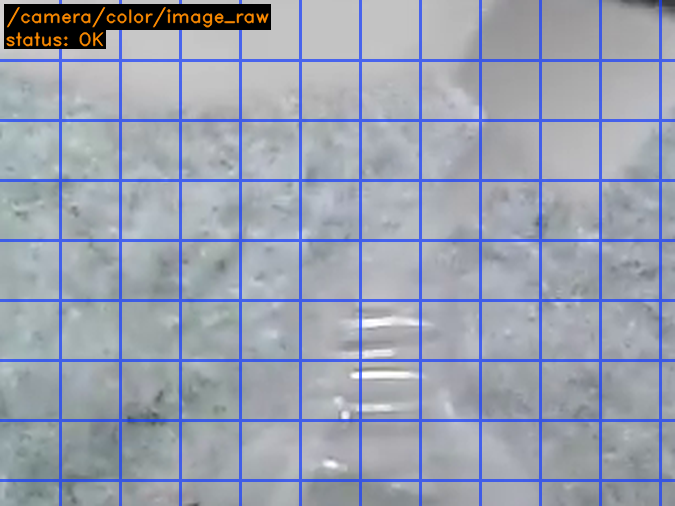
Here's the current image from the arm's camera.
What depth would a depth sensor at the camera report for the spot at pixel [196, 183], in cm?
Looks like 31.1 cm.

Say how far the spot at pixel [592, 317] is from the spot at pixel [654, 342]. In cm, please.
approx 2.0 cm

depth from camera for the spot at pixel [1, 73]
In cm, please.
Its depth is about 33.1 cm.

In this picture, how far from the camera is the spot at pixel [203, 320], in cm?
The camera is 27.3 cm from the spot at pixel [203, 320].

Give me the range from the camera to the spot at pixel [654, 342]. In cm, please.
It's roughly 29.3 cm from the lens.

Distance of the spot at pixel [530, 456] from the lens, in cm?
Roughly 26.0 cm from the viewpoint.

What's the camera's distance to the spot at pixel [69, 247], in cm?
The camera is 28.7 cm from the spot at pixel [69, 247].

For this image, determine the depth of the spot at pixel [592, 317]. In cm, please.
The camera is 29.6 cm from the spot at pixel [592, 317].

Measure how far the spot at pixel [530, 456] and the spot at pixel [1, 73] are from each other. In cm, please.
They're about 20.5 cm apart.

